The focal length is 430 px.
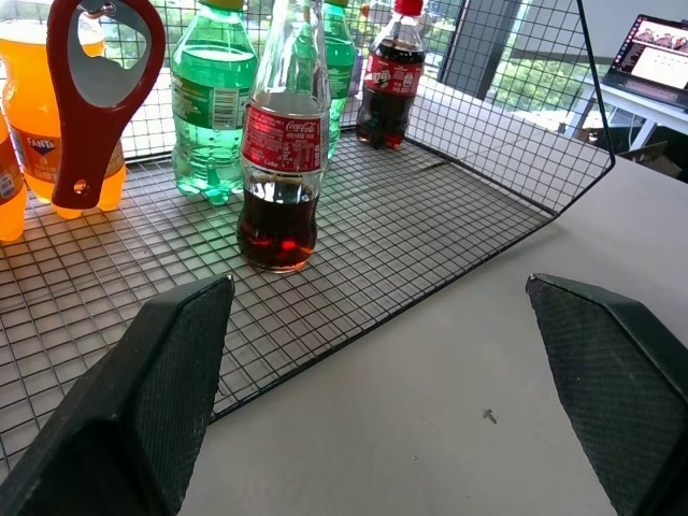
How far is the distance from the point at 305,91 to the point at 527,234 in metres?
0.25

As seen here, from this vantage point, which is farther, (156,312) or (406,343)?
(406,343)

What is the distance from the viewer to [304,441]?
19.9cm

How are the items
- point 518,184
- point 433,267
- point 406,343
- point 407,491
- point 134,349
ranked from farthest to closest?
point 518,184 → point 433,267 → point 406,343 → point 407,491 → point 134,349

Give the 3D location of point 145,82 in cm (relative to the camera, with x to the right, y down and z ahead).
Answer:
(-9.2, -8.3, 19.6)

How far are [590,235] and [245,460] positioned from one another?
0.38 meters

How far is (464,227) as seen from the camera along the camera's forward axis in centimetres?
38.4

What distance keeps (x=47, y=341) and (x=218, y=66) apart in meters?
0.19

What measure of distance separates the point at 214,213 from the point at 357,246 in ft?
0.37

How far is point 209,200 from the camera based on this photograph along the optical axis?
1.108 ft

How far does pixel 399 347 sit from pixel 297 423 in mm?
79

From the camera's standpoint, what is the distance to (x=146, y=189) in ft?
1.11

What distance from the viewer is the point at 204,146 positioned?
12.09 inches

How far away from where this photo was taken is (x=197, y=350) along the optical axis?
0.255 feet

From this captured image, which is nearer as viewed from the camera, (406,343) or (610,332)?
(610,332)

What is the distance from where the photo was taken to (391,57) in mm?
432

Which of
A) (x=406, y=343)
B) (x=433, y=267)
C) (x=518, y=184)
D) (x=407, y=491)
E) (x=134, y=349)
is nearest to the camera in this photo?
(x=134, y=349)

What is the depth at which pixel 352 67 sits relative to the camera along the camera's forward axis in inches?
15.06

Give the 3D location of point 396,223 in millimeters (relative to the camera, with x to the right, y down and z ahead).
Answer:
(46, -33, 371)

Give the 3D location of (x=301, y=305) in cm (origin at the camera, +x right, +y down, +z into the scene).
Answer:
(-2.6, 2.8, 26.8)

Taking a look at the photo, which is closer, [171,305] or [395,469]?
[171,305]

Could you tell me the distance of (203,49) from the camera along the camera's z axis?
27.2 cm

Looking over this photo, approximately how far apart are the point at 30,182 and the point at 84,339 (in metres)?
0.12
